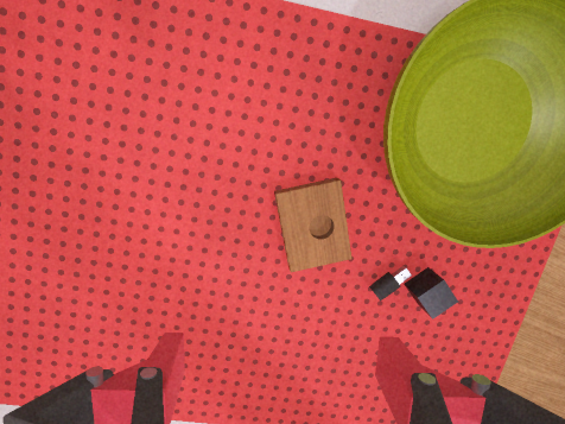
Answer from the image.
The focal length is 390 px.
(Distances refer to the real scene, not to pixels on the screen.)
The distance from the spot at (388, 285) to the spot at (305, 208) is 0.09 meters.
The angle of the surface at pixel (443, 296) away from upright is 90 deg.
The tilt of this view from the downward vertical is 18 deg.
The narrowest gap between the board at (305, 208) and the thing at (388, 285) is 0.03 meters.
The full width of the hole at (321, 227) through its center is 0.02 meters.
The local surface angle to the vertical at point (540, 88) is 63 deg.
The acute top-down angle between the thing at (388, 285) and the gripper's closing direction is 40 deg.
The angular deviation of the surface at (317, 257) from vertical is 90 deg.
